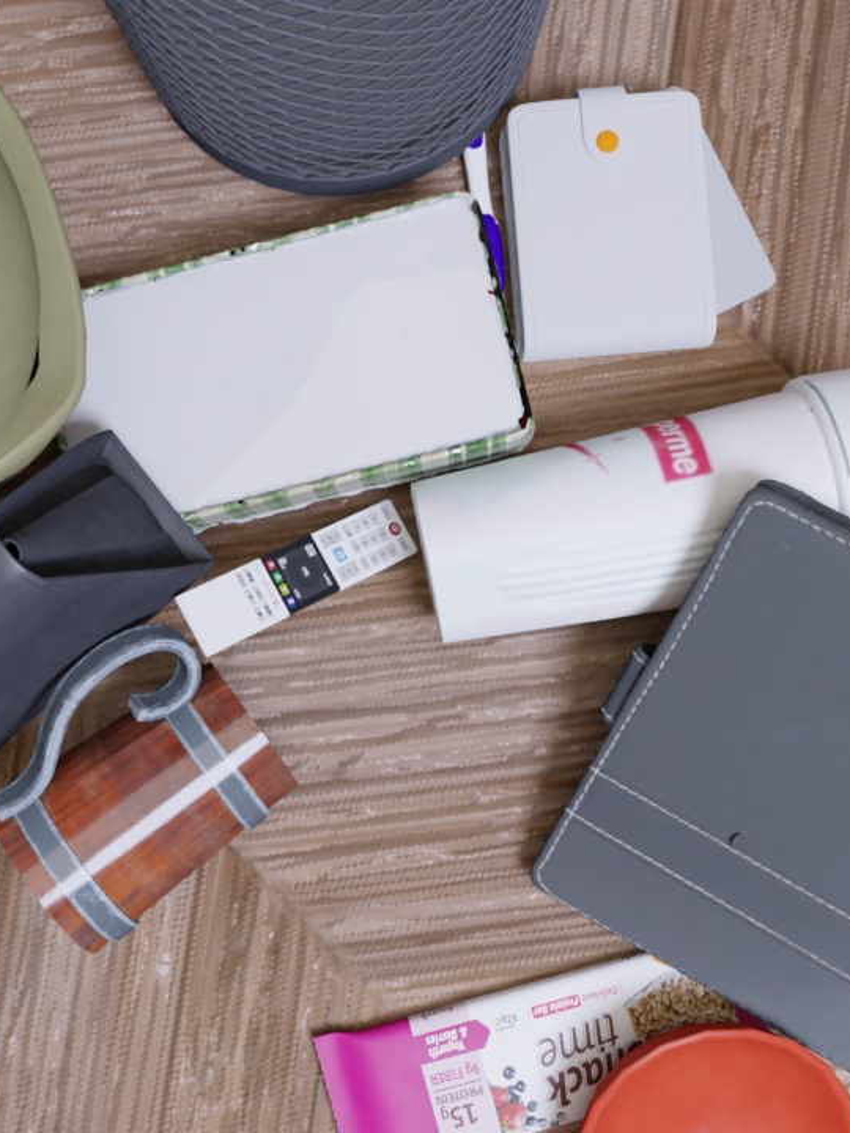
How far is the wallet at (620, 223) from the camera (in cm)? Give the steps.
Opposite edges: (510, 274), (775, 274)
True size ≈ 11.9 cm
Size in pixels = 775 − 510 = 265 px
Focal length ≈ 1440 px
Distance from the camera = focal length × true size / size in pixels = 1440 × 11.9 / 265 = 64.7 cm
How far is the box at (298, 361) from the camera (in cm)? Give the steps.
Opposite edges: (63, 430), (506, 316)
True size ≈ 20.1 cm
Size in pixels = √((506 − 63)² + (430 − 316)²) = 457 px
Distance from the camera = focal length × true size / size in pixels = 1440 × 20.1 / 457 = 63.3 cm
